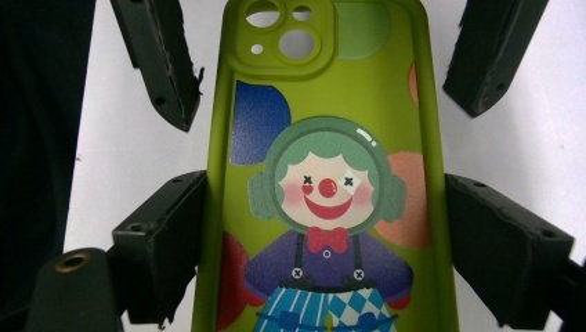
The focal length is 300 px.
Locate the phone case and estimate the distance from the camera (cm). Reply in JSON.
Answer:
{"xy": [325, 180], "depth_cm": 8.1}

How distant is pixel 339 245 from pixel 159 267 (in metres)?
0.042

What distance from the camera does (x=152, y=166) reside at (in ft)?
0.500

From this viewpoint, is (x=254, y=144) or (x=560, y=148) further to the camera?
(x=560, y=148)

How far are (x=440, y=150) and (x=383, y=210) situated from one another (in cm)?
2.3

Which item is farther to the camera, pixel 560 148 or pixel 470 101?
pixel 560 148

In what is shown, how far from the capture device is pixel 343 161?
82 mm

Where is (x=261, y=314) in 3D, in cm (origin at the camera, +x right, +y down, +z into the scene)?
(-0.7, 3.6, 7.3)

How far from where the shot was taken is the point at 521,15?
0.265ft

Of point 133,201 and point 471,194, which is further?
point 133,201

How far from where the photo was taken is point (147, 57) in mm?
81

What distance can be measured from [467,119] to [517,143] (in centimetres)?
2.9

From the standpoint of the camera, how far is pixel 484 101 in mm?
97

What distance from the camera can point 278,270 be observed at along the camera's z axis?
2.99 inches

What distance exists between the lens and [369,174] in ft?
0.266

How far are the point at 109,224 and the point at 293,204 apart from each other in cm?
11.2

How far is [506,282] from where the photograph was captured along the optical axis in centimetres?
6.3

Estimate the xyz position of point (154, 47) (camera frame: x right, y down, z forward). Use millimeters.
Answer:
(-37, -32, 80)
